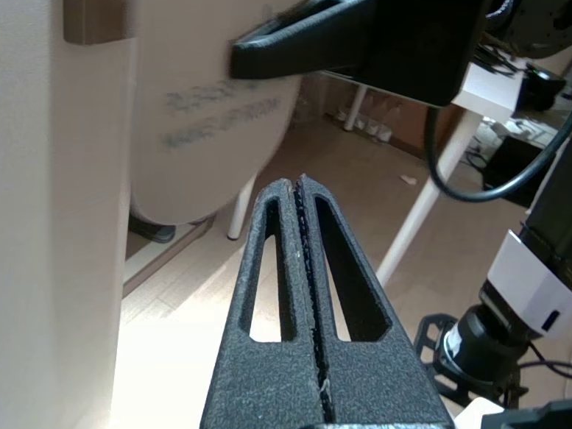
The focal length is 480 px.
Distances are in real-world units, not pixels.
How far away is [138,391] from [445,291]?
1042mm

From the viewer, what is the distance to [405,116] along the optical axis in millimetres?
2184

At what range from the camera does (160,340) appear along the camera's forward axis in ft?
3.877

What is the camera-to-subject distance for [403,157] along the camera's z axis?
88.14 inches

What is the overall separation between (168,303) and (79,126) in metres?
0.883

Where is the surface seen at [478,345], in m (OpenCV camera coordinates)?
(0.239, 0.164, 0.615)

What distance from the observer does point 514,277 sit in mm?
556

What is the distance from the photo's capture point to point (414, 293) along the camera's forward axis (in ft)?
5.179

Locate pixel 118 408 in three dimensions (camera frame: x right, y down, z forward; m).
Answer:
(-0.369, 0.426, 1.023)

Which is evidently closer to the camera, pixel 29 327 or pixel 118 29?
pixel 118 29

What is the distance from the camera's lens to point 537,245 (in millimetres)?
546

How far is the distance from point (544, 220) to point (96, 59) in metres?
0.466

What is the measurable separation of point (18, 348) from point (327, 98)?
5.978 feet

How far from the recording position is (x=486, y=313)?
62.5 cm

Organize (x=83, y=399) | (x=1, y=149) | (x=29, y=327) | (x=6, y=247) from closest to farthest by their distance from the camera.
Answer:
(x=1, y=149), (x=6, y=247), (x=29, y=327), (x=83, y=399)

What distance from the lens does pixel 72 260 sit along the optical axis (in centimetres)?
56.7

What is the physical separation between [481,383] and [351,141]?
65.32 inches

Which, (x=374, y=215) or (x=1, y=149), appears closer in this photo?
(x=1, y=149)

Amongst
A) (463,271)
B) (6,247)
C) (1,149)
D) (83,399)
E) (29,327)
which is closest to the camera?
(1,149)

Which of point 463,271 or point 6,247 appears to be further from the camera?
point 463,271

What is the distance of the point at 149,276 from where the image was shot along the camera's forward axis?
1.313 m

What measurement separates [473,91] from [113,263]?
76.1cm

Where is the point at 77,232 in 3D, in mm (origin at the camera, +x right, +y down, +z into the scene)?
(-246, 22, 549)
